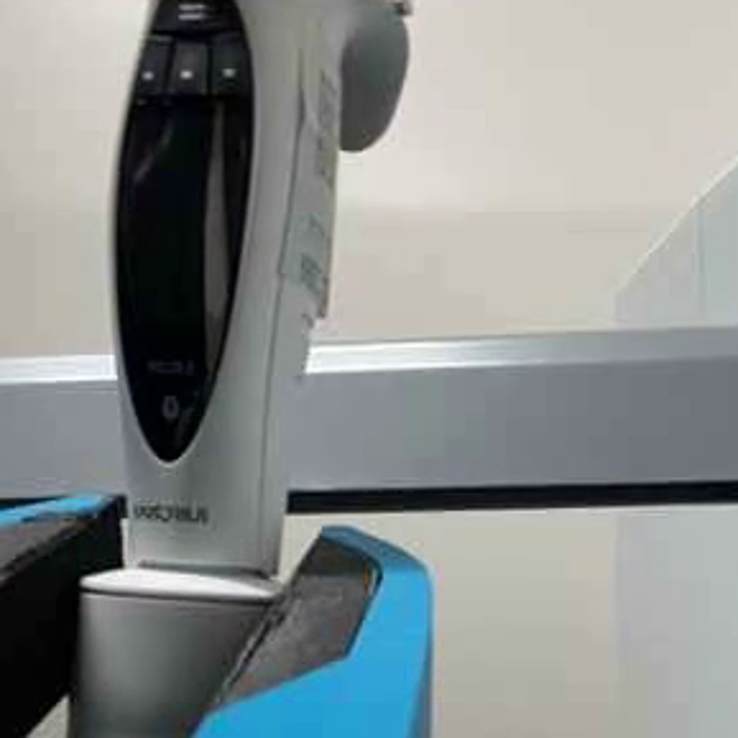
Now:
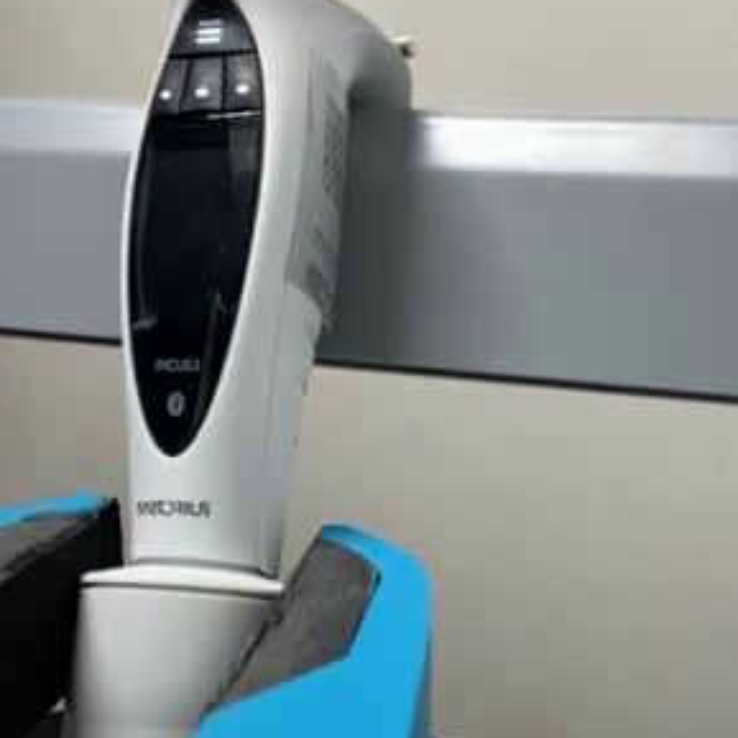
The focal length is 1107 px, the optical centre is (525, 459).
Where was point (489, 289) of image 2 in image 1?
[416, 438]
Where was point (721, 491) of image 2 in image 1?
out of view
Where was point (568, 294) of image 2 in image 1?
[469, 436]
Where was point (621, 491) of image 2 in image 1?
out of view
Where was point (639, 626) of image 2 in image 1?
out of view
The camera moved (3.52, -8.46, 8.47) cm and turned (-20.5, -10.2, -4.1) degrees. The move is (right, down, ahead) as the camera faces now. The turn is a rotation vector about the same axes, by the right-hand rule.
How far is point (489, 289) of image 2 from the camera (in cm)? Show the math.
In image 1: (416, 438)
Lens distortion: small
Without the rotation = (416, 438) rotated by (20.5, 10.2, 4.1) degrees = (632, 19)
Parallax in y = 19 - 289 = -270 px
Pixels from centre = 19 - 459 = -440 px
Depth = (focal length * move down - pixels from centre * move ahead) / parallax = (1107 * (-8.46) - (-440) * 8.47) / (-270) = (-9365.22 - (-3726.8)) / (-270) = -5638.42 / (-270) = 20.9 cm
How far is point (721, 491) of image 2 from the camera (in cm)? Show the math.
In image 1: out of view, so can't triangulate
Depth by eye: about 84.4 cm
